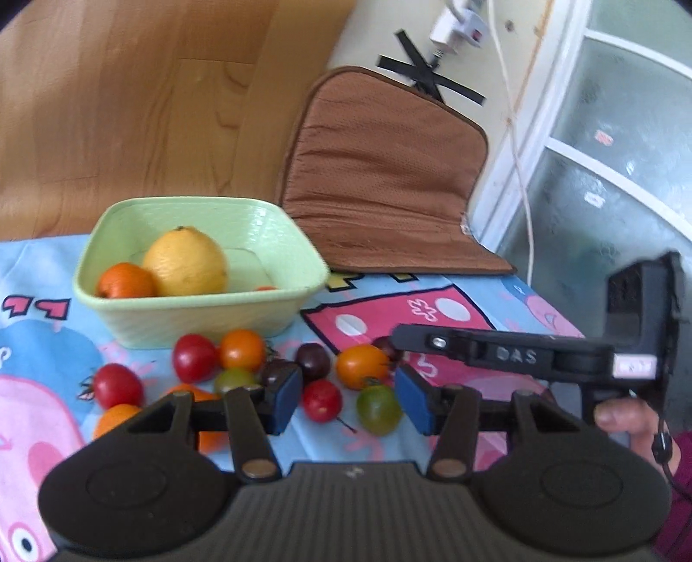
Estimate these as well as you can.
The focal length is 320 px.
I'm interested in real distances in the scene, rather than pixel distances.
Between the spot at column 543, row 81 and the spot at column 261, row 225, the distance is 0.586 m.
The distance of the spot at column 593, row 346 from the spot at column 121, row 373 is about 0.240 m.
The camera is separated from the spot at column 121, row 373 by 0.134 m.
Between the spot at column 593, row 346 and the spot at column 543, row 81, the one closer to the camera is the spot at column 593, row 346.
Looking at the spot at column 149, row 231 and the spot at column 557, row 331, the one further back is the spot at column 557, row 331.
